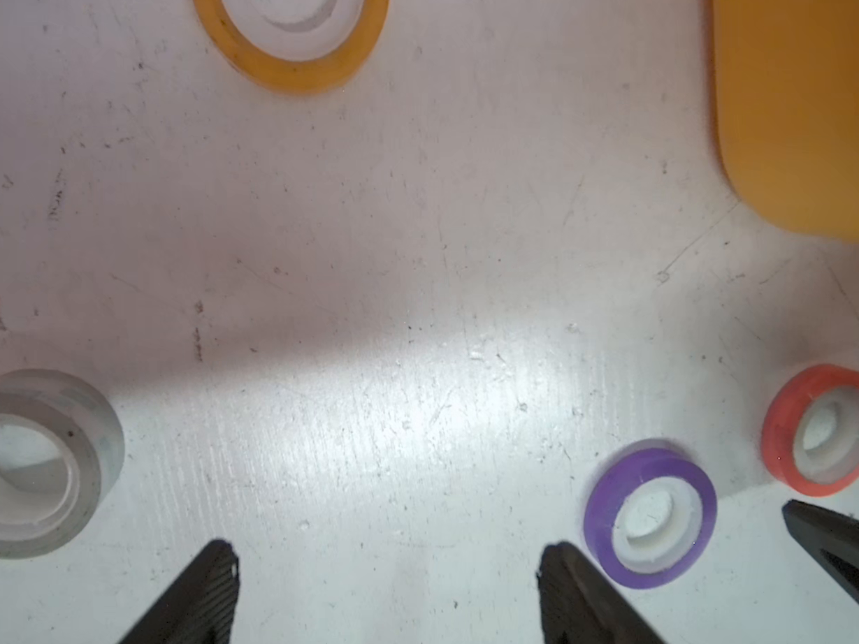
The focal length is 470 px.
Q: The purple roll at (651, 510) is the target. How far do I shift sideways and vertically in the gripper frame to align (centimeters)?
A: Go 10.8 cm right and 6.7 cm down.
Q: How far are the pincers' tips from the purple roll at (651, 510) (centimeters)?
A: Around 14.6 cm to the purple roll at (651, 510).
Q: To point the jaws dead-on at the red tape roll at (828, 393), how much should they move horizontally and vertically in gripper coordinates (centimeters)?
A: You'd move 17.4 cm right and 2.4 cm down.
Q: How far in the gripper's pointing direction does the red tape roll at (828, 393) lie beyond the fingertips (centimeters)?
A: It's 8.7 cm.
